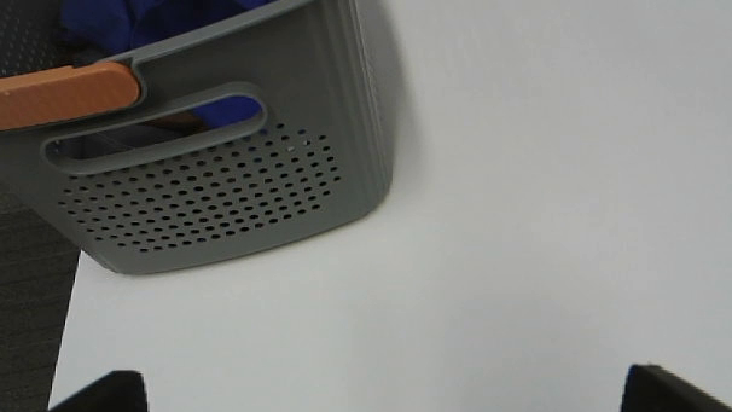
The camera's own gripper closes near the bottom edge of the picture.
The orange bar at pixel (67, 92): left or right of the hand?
left
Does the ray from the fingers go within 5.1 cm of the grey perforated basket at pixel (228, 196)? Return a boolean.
False
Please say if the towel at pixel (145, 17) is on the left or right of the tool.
It's left for the towel at pixel (145, 17).
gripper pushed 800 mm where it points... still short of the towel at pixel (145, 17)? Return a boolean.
False
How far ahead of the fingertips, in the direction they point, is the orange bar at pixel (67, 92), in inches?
Roughly 7.5 in.
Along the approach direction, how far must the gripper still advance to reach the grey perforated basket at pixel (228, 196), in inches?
Around 10.5 in forward.
